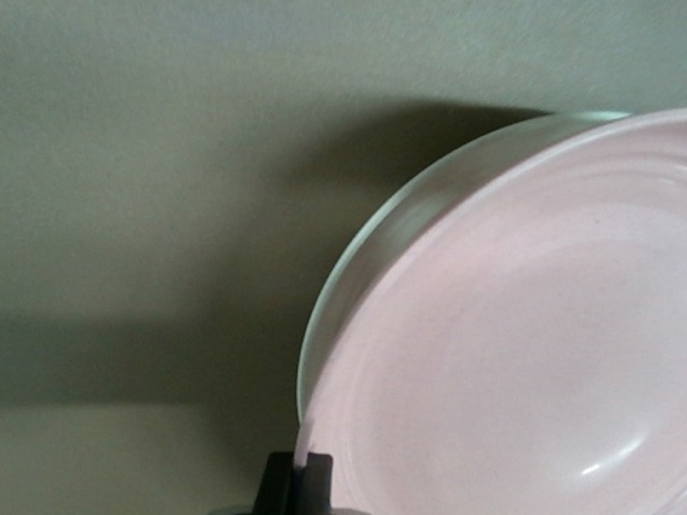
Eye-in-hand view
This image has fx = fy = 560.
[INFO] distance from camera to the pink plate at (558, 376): 19 cm
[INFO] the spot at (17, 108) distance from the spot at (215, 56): 6 cm
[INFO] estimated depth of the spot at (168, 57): 17 cm
